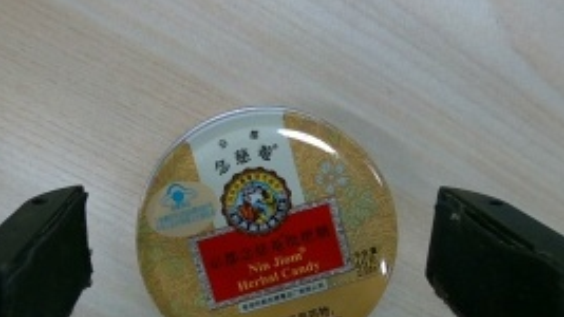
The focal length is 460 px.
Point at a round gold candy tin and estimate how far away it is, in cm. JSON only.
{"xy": [269, 229], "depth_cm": 12.0}
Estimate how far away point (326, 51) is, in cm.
13.7
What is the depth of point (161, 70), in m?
0.137
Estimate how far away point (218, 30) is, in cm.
13.6
